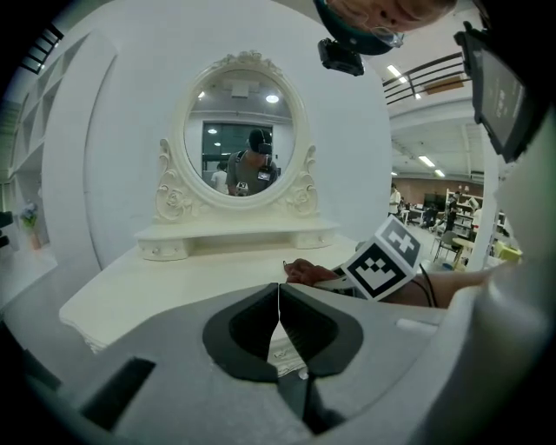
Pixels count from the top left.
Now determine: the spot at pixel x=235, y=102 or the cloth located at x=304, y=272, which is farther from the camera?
spot at pixel x=235, y=102
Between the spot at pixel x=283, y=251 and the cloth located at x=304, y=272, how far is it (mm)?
197
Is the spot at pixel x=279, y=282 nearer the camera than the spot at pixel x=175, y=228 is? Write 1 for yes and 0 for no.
1
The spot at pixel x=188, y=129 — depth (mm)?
363
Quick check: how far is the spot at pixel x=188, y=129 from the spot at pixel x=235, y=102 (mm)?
225
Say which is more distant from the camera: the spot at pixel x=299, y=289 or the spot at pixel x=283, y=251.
spot at pixel x=283, y=251
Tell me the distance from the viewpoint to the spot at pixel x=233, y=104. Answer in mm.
417
